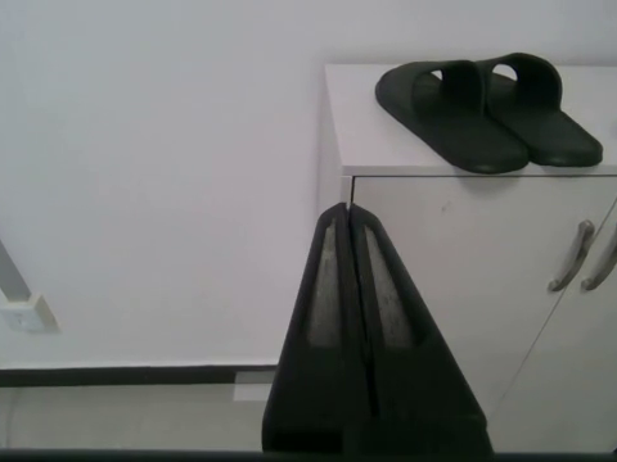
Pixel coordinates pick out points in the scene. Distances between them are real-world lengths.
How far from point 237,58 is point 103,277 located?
477mm

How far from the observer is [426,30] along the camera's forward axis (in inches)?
21.61

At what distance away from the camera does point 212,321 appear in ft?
2.82

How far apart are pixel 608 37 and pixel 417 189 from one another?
0.46 metres

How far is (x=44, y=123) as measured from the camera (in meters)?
0.59

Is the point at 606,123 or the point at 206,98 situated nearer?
the point at 606,123

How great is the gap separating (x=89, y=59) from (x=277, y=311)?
53.9 centimetres

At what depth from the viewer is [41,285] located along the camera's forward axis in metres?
0.78

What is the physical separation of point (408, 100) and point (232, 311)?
1.939 feet

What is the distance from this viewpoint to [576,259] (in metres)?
0.41

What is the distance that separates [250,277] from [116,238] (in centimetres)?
24.2

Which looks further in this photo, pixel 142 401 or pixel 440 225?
pixel 142 401

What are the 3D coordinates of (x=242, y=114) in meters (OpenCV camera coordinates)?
(-0.095, -0.165, 0.598)

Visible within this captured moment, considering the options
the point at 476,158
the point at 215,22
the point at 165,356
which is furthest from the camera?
the point at 165,356

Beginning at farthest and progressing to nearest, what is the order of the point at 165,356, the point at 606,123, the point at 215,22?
the point at 165,356 → the point at 215,22 → the point at 606,123

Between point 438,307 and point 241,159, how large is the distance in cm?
36.4

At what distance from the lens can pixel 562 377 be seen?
55.9 cm

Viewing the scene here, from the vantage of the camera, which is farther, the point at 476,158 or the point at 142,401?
the point at 142,401

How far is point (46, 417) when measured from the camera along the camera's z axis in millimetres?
911

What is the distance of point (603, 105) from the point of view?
0.46 meters

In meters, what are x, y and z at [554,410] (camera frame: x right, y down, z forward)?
(0.373, 0.272, 0.617)

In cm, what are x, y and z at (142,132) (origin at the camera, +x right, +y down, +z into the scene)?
(-24.2, -14.2, 60.7)

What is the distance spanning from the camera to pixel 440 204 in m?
0.36
